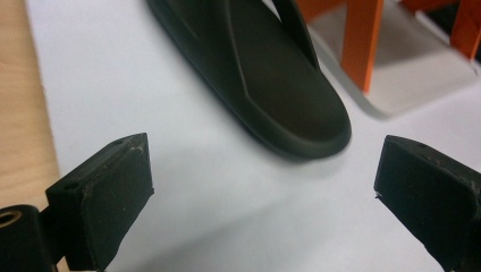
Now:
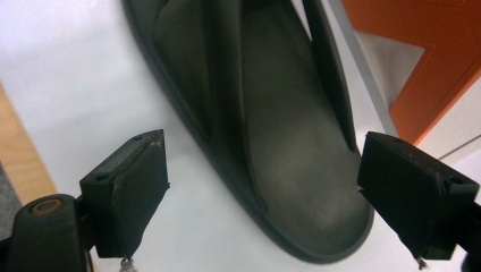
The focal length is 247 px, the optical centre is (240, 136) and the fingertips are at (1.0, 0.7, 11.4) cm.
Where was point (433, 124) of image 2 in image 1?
[370, 57]
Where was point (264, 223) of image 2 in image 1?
[254, 113]
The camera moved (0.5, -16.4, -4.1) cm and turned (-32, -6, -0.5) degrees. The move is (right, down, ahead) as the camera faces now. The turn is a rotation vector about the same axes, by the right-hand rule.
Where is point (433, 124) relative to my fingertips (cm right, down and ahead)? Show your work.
Same point in image 1: (370, 57)
Lens distortion: small
Corrected for the turn = (370, 57) rotated by (32, 6, 0.5) degrees = (485, -174)
Parallax in y = -174 - 124 = -298 px
Pixels from centre = -174 - 136 = -310 px
Depth = (focal length * move down - pixels from centre * move ahead) / parallax = (247 * (-16.4) - (-310) * (-4.1)) / (-298) = (-4050.8 - 1271) / (-298) = -5321.8 / (-298) = 17.9 cm
Right of the camera ~ 14.2 cm
Down from the camera ~ -0.9 cm
Offset = (right, down, depth) - fingertips = (14.2, -0.9, 17.9) - (1.0, 0.7, 11.4) = (13.2, -1.6, 6.5) cm
Between the fingers? no
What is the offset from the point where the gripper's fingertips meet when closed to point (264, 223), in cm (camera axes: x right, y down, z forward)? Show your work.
Same point in image 1: (254, 113)
Lens distortion: small
Corrected for the turn = (254, 113) rotated by (32, 6, 0.5) degrees = (289, -54)
Parallax in y = -54 - 223 = -277 px
Pixels from centre = -54 - 136 = -190 px
Depth = (focal length * move down - pixels from centre * move ahead) / parallax = (247 * (-16.4) - (-190) * (-4.1)) / (-277) = (-4050.8 - 779) / (-277) = -4829.8 / (-277) = 17.4 cm
Right of the camera = (x - centre x) * depth / focal length = (264 - 240) * 17.4 / 247 = 1.7 cm
Down from the camera = (y - centre y) * depth / focal length = (223 - 136) * 17.4 / 247 = 6.1 cm
Offset = (right, down, depth) - fingertips = (1.7, 6.1, 17.4) - (1.0, 0.7, 11.4) = (0.7, 5.4, 6.0) cm
Between the fingers? no
